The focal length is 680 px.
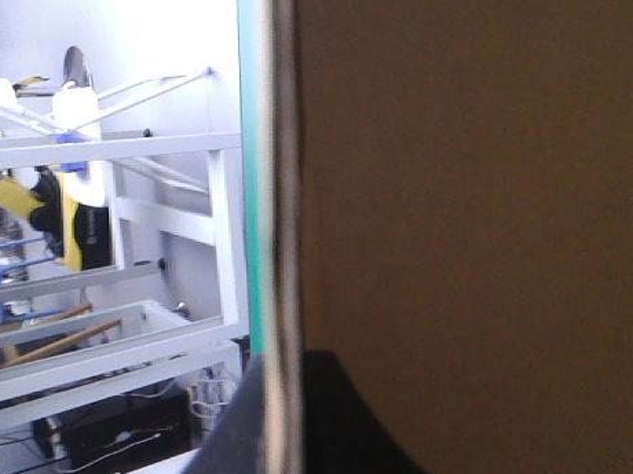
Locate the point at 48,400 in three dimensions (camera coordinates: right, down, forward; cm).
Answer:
(-73.3, 44.9, 185.1)

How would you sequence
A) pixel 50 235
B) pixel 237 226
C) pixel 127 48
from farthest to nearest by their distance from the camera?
pixel 50 235 > pixel 127 48 > pixel 237 226

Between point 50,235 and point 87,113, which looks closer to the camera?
point 87,113

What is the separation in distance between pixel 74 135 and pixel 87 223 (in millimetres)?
1168

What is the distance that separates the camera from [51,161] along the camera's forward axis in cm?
162.9

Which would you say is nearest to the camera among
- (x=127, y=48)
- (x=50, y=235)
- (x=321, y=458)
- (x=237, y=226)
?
(x=321, y=458)

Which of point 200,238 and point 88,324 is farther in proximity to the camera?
point 88,324

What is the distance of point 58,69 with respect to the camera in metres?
3.312

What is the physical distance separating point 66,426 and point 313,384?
7.008ft

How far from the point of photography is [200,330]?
2076 mm

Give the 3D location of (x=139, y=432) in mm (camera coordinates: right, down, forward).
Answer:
(-568, 629, 2183)

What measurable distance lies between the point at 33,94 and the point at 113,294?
1006 mm

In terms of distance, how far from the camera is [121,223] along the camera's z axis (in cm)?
274.2

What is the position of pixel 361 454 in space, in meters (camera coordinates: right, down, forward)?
(0.005, 0.026, 0.084)

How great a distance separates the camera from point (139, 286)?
9.725 feet

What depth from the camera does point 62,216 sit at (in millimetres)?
3207

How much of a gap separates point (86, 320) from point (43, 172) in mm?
827

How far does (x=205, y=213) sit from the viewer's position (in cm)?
227.6

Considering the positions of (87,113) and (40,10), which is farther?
(40,10)

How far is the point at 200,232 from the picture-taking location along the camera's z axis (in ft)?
7.054

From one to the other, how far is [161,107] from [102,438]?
3.883 ft

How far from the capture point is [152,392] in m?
2.300

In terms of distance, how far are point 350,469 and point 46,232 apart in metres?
3.487
